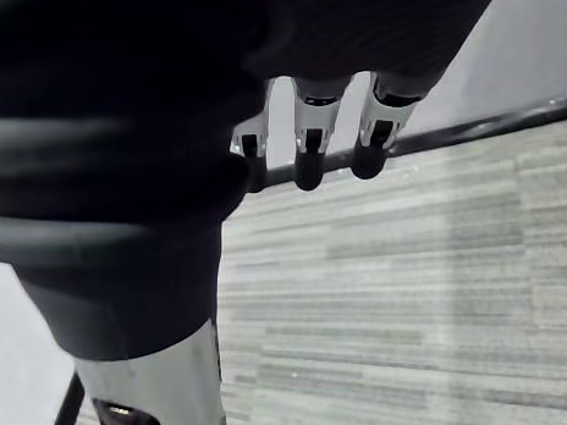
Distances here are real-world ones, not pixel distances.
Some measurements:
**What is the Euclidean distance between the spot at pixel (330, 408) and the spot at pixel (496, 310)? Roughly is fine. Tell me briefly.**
Close to 31 centimetres.

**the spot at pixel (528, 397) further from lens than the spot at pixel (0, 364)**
No

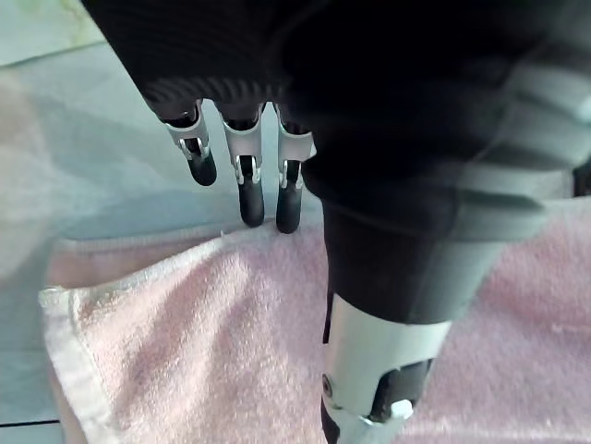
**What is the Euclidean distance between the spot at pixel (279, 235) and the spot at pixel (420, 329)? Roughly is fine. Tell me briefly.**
Close to 11 centimetres.

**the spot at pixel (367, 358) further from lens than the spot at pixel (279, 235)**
No

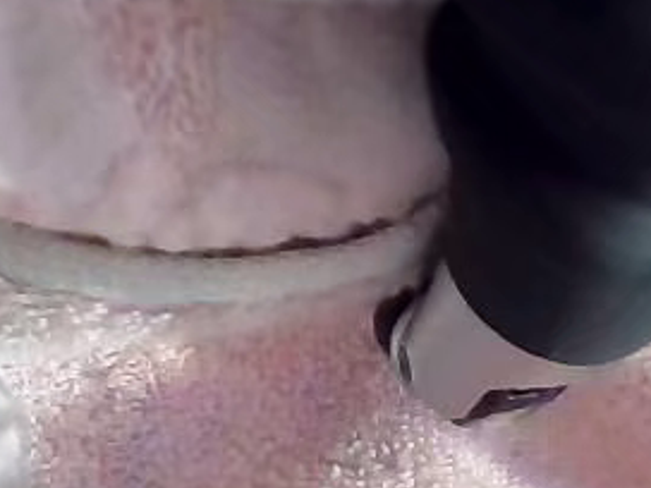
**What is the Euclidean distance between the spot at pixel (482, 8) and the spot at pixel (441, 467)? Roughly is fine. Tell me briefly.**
Close to 9 centimetres.

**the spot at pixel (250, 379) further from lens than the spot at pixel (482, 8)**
Yes

